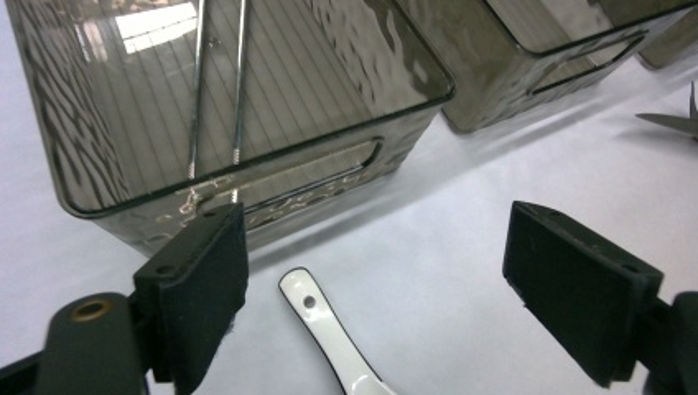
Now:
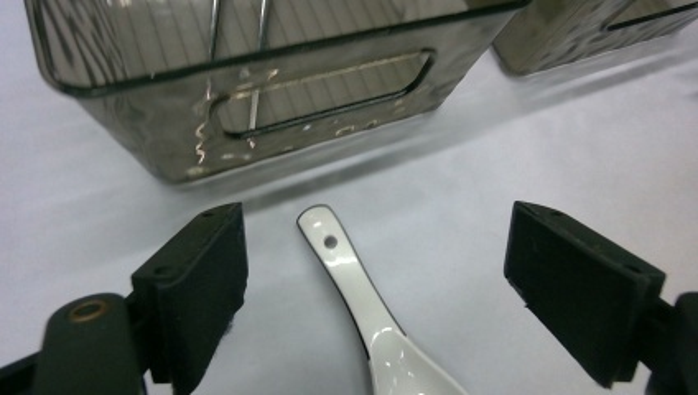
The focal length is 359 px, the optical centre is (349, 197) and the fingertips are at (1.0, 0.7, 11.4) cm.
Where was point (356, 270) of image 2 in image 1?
[333, 324]
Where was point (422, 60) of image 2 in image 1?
[372, 145]
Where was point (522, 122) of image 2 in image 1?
[473, 174]
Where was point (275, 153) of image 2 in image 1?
[257, 225]
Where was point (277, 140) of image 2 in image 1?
[258, 215]
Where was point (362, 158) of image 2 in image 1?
[334, 221]
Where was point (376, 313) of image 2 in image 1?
[353, 363]
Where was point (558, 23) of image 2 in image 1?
[488, 96]
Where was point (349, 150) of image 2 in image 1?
[322, 215]
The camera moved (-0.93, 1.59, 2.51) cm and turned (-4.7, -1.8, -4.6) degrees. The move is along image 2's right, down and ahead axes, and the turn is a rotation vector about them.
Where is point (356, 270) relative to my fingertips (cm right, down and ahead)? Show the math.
Same point in image 1: (333, 324)
Lens distortion: small
Corrected for the turn = (333, 324) rotated by (4.7, 1.8, 4.6) degrees = (336, 290)
Disparity in x = 336 - 356 = -20 px
Pixels from centre = 336 - 349 = -13 px
Depth = (focal length * move right - pixels from centre * move ahead) / disparity = (359 * (-0.93) - (-13) * 2.51) / (-20) = (-333.87 - (-32.63)) / (-20) = -301.24 / (-20) = 15.1 cm
Right of the camera = (x - centre x) * depth / focal length = (356 - 349) * 15.1 / 359 = 0.3 cm
Down from the camera = (y - centre y) * depth / focal length = (270 - 197) * 15.1 / 359 = 3.1 cm
From the fingertips = (right, down, depth) - fingertips = (0.3, 3.1, 15.1) - (1.0, 0.7, 11.4) = (-0.7, 2.4, 3.7) cm
Between the fingers? no
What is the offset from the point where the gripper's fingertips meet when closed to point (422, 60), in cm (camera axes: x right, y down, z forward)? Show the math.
Same point in image 1: (372, 145)
Lens distortion: small
Corrected for the turn = (372, 145) rotated by (4.7, 1.8, 4.6) degrees = (389, 117)
Disparity in y = 117 - 60 = 57 px
Pixels from centre = 117 - 197 = -80 px
Depth = (focal length * move down - pixels from centre * move ahead) / disparity = (359 * 1.59 - (-80) * 2.51) / 57 = (570.81 - (-200.8)) / 57 = 771.61 / 57 = 13.5 cm
Right of the camera = (x - centre x) * depth / focal length = (422 - 349) * 13.5 / 359 = 2.7 cm
Down from the camera = (y - centre y) * depth / focal length = (60 - 197) * 13.5 / 359 = -5.2 cm
From the fingertips = (right, down, depth) - fingertips = (2.7, -5.2, 13.5) - (1.0, 0.7, 11.4) = (1.7, -5.9, 2.1) cm
Between the fingers? no
